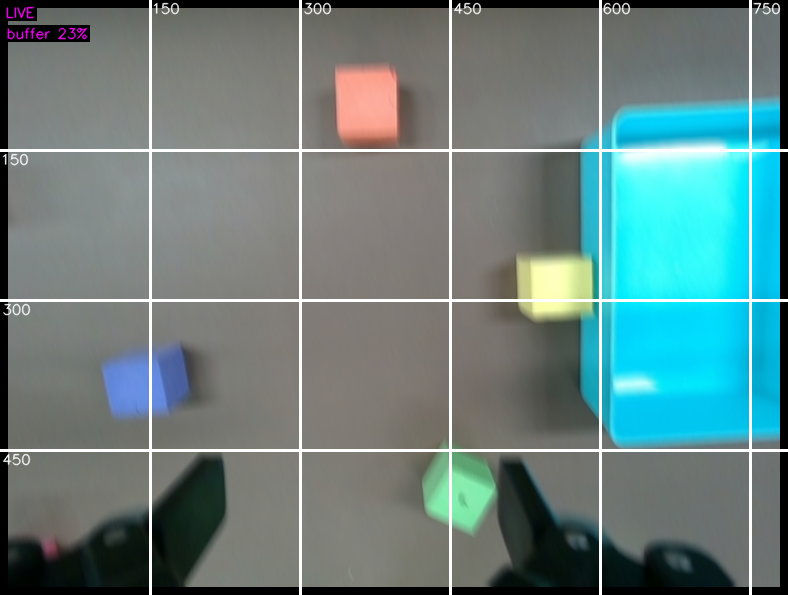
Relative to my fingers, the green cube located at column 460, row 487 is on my right.
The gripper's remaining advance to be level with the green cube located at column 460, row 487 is 333 mm.
